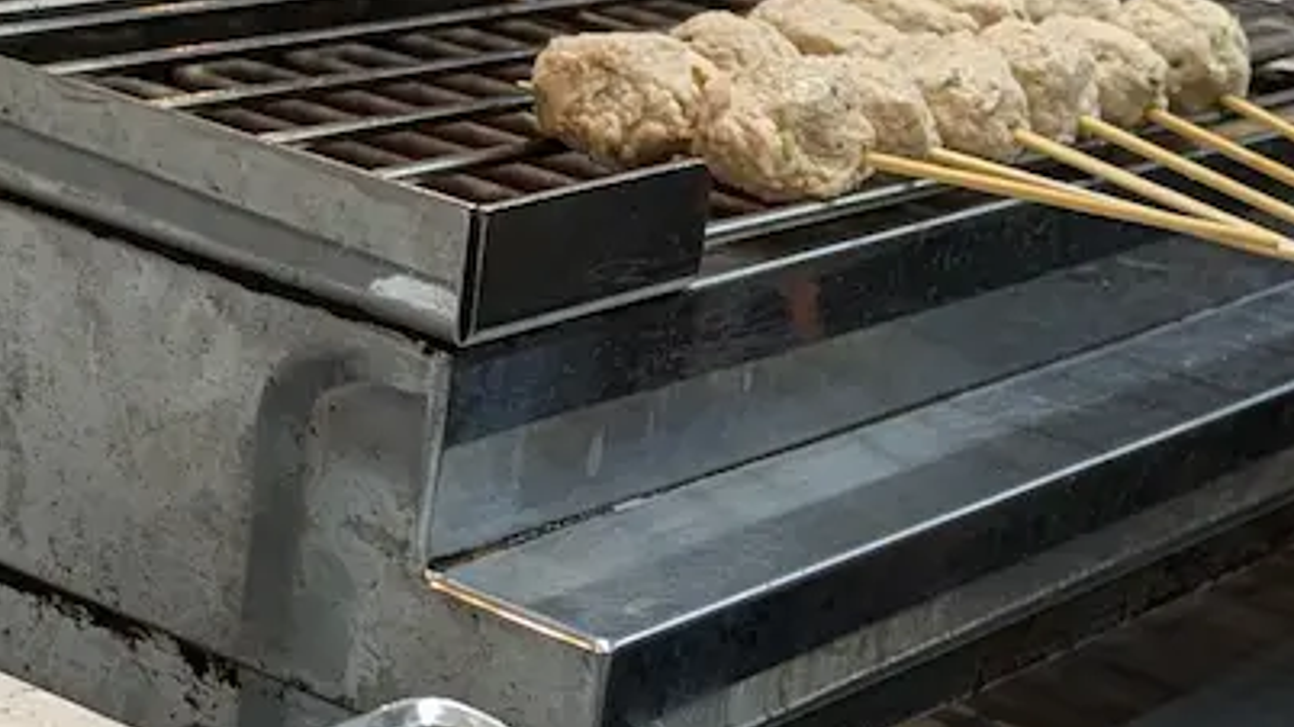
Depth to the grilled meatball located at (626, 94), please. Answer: Around 992 millimetres.
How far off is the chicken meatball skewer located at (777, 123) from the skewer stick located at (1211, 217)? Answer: Best guess: 103 millimetres.
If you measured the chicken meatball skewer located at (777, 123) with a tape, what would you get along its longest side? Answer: Around 161 millimetres long.
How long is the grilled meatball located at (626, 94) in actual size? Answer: Somewhere around 41 millimetres.
